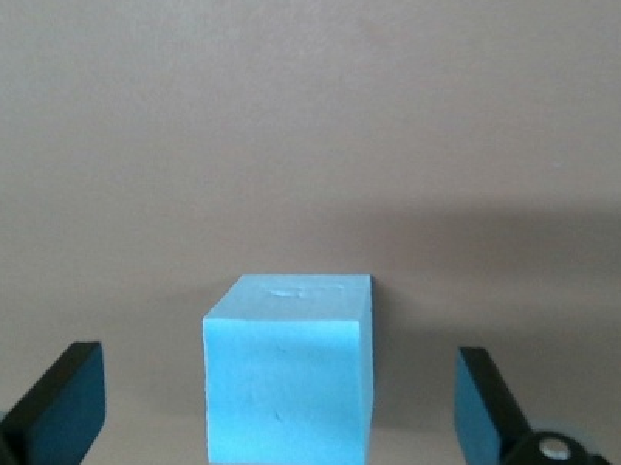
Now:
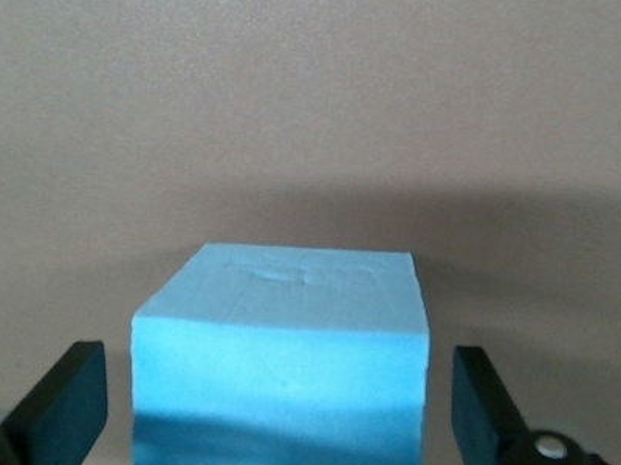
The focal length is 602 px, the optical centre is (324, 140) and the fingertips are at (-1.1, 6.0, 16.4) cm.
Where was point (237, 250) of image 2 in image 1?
[264, 277]
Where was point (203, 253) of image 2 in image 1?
[241, 281]
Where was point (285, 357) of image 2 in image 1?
[288, 337]
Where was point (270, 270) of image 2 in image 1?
[280, 290]
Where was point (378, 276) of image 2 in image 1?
[344, 290]
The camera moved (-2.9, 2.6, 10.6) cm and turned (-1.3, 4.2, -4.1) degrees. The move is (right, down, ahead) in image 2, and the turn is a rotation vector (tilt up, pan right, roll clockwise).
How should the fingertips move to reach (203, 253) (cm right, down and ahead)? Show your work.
Same point in image 1: (241, 281)
Lens distortion: small, but the point shifts too little to triangulate reliably
Depth ≈ 16.9 cm
Right of the camera = (x - centre x) * depth / focal length = (203 - 324) * 16.9 / 602 = -3.4 cm
Down from the camera = (y - centre y) * depth / focal length = (253 - 140) * 16.9 / 602 = 3.2 cm
From the fingertips = (right, down, depth) - fingertips = (-3.4, 3.2, 16.9) - (-1.1, 6.0, 16.4) = (-2.3, -2.8, 0.5) cm
Between the fingers? no
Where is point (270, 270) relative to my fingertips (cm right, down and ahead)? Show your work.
Same point in image 1: (280, 290)
Lens distortion: small
With the camera's turn undone = (280, 290) rotated by (1.3, -4.2, 4.1) degrees = (226, 272)
Shift in x = 226 - 270 = -44 px
Pixels from centre = 226 - 324 = -98 px
Depth = (focal length * move right - pixels from centre * move ahead) / shift = (602 * (-2.9) - (-98) * 10.6) / (-44) = (-1745.8 - (-1038.8)) / (-44) = -707 / (-44) = 16.1 cm
Right of the camera = (x - centre x) * depth / focal length = (270 - 324) * 16.1 / 602 = -1.4 cm
Down from the camera = (y - centre y) * depth / focal length = (270 - 140) * 16.1 / 602 = 3.5 cm
From the fingertips = (right, down, depth) - fingertips = (-1.4, 3.5, 16.1) - (-1.1, 6.0, 16.4) = (-0.3, -2.5, -0.3) cm
Between the fingers? no
